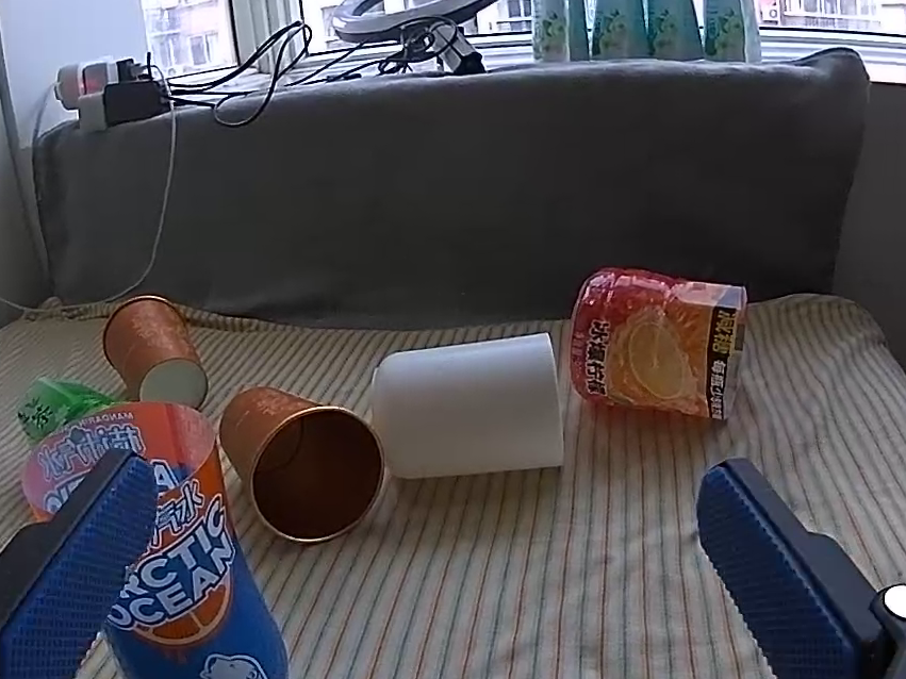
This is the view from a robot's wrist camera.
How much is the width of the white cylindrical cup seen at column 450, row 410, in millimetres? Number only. 66
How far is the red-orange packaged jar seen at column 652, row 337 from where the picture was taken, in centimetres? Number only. 33.4
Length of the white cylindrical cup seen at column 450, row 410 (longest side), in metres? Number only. 0.093
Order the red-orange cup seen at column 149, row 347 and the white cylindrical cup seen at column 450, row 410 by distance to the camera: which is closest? white cylindrical cup
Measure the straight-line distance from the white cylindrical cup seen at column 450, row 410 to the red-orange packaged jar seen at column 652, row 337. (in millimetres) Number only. 115
